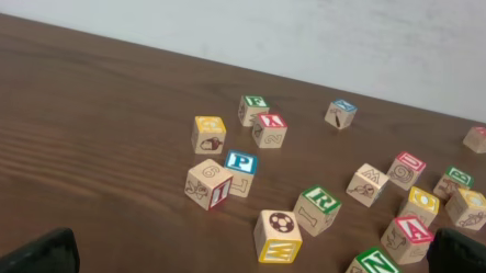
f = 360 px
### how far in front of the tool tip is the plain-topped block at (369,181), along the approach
The plain-topped block at (369,181) is 9.3 inches ahead.

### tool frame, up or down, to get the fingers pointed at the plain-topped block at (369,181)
It's down in the gripper's frame.

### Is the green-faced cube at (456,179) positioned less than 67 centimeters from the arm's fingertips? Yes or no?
Yes.

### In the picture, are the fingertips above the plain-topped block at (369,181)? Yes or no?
No.

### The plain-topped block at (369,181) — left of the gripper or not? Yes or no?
No.

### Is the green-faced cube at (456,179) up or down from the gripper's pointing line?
Go down.

